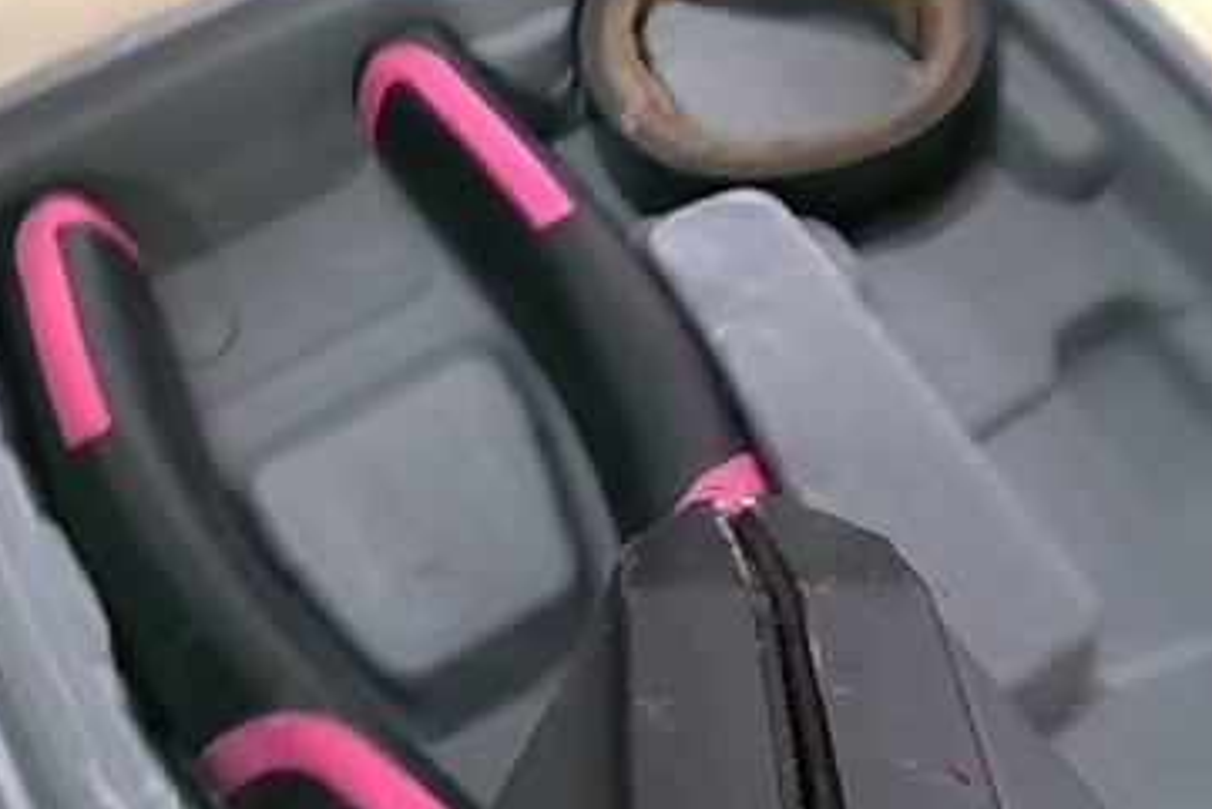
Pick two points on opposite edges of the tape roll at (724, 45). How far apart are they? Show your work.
True span ~ 4.1 cm
Edge pixels: (579, 45), (992, 45)
Apparent span = 992 - 579 = 413 px
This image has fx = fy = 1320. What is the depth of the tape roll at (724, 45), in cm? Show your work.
Depth = focal length * true span / apparent span = 1320 * 4.1 / 413 = 13.1 cm
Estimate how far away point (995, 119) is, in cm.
13.2
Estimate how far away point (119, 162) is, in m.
0.127
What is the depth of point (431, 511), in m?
0.116
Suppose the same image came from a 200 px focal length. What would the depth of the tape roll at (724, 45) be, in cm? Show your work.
Depth = focal length * true span / apparent span = 200 * 4.1 / 413 = 2.0 cm
